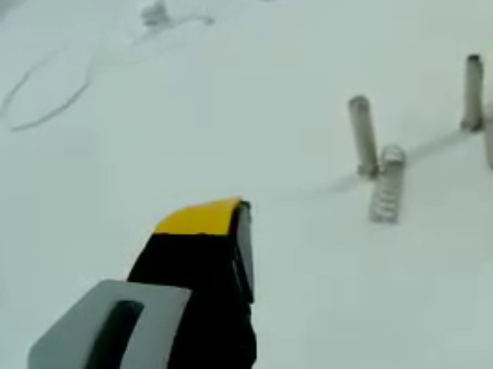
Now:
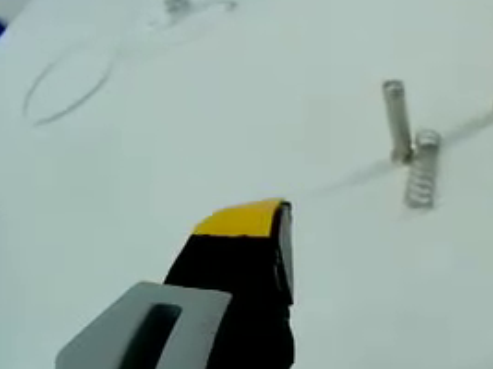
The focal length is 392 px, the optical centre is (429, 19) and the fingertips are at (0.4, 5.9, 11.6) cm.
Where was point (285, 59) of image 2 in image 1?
[257, 75]
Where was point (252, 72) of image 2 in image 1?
[225, 87]
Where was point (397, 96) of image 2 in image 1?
[363, 112]
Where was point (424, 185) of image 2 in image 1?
[389, 200]
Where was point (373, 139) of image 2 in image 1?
[339, 154]
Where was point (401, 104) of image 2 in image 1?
[367, 120]
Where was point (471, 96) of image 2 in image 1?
[437, 114]
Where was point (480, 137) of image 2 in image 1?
[446, 155]
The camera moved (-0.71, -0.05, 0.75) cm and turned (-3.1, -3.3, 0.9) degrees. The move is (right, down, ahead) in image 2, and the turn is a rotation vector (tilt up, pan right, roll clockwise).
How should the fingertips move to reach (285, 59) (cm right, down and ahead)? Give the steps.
Match in image 1: (257, 75)
Lens distortion: too large to triangulate
Estimated depth ≈ 34.0 cm
Right of the camera ≈ -13.2 cm
Down from the camera ≈ 3.7 cm
Offset = (right, down, depth) - fingertips = (-13.2, 3.7, 34.0) - (0.4, 5.9, 11.6) = (-13.6, -2.2, 22.4) cm
Would closing now pinch that exact spot? no
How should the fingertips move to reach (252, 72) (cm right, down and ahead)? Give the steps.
Match in image 1: (225, 87)
Lens distortion: too large to triangulate
Estimated depth ≈ 32.3 cm
Right of the camera ≈ -15.9 cm
Down from the camera ≈ 4.8 cm
Offset = (right, down, depth) - fingertips = (-15.9, 4.8, 32.3) - (0.4, 5.9, 11.6) = (-16.3, -1.1, 20.7) cm
Would closing now pinch that exact spot? no
